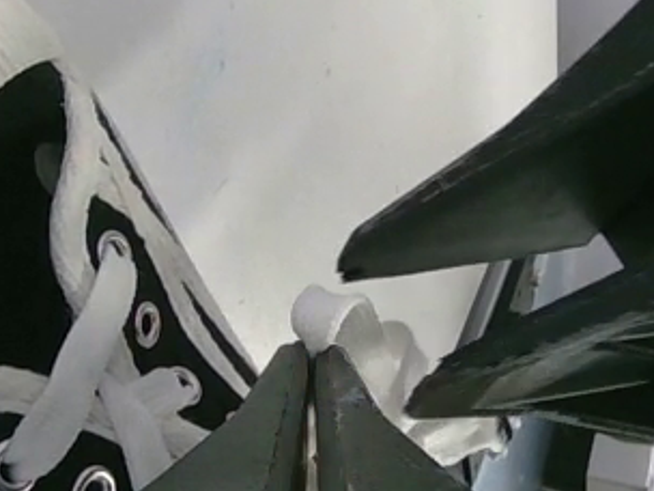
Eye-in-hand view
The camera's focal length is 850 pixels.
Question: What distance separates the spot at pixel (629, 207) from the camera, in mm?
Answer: 202 mm from the camera.

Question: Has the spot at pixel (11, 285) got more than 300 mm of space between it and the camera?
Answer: no

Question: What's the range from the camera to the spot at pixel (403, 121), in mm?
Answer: Depth: 411 mm.

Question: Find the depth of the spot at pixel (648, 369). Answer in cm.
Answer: Maybe 17.4 cm.

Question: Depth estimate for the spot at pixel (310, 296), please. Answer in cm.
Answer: Somewhere near 14.6 cm.

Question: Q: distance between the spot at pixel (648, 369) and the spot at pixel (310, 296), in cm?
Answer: Approximately 7.7 cm.

